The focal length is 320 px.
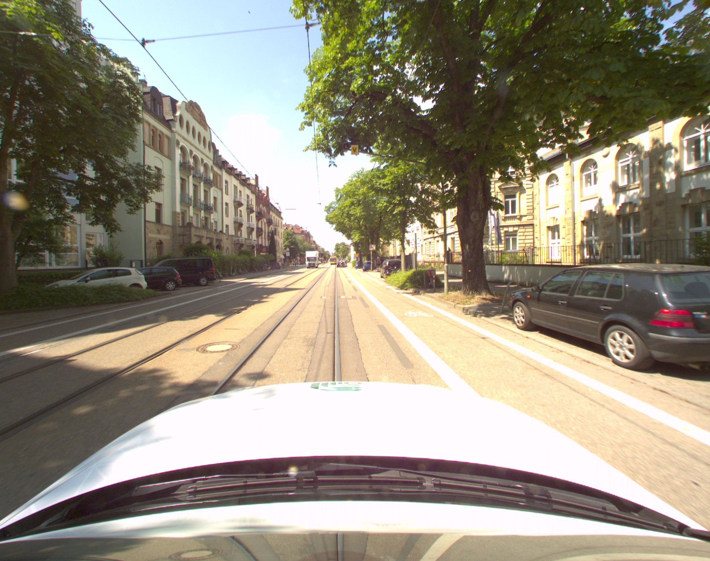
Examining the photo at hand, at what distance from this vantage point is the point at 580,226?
20475mm

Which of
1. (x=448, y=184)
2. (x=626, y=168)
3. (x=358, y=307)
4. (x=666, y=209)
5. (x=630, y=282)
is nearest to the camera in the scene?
(x=630, y=282)

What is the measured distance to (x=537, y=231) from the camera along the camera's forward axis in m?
24.3

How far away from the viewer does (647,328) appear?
15.2 feet

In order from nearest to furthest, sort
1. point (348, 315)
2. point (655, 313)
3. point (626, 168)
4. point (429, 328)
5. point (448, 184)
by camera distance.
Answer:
point (655, 313) < point (429, 328) < point (348, 315) < point (448, 184) < point (626, 168)

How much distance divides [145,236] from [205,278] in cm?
1098

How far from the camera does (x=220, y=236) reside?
4108 centimetres

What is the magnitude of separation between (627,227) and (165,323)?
22.0 metres

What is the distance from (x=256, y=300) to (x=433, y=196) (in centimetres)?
1555

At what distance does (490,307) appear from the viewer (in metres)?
9.98

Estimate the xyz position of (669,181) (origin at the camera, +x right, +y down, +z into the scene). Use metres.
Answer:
(13.88, -4.36, 15.15)

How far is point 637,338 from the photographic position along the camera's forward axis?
4759 millimetres

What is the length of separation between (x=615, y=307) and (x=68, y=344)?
31.4ft

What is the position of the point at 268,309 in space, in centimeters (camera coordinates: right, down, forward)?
(-283, 92, 1025)

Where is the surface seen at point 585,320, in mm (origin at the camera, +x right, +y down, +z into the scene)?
(3700, 623, 5583)

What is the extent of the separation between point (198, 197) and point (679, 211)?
4117cm

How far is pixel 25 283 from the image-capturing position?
1122 centimetres

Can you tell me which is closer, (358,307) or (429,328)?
(429,328)

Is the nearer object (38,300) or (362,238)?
(38,300)

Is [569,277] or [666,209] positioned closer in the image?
[569,277]

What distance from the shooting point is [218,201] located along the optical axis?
45380 mm

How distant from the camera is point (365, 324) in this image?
7898 millimetres

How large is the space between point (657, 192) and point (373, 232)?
2802 centimetres
